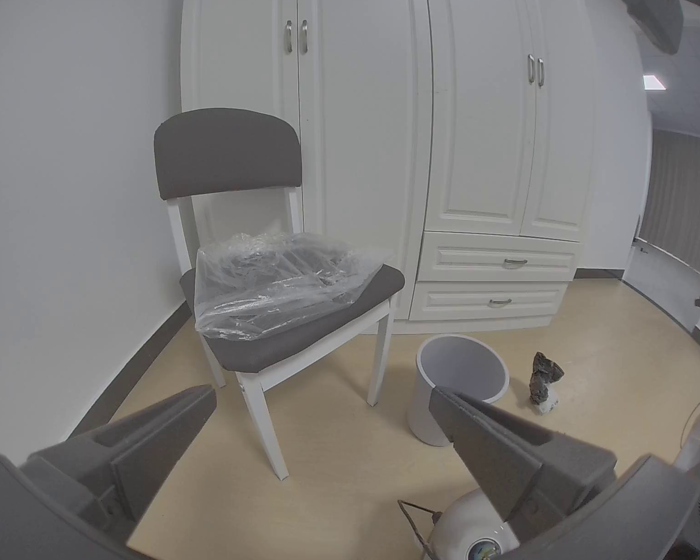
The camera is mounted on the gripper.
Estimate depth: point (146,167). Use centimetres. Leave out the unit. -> 64.7
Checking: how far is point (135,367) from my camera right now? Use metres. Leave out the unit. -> 0.608
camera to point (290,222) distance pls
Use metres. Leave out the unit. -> 0.687
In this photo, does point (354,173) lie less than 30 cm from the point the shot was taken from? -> no
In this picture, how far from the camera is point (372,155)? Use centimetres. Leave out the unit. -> 66.6
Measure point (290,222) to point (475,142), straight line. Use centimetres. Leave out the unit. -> 64.2
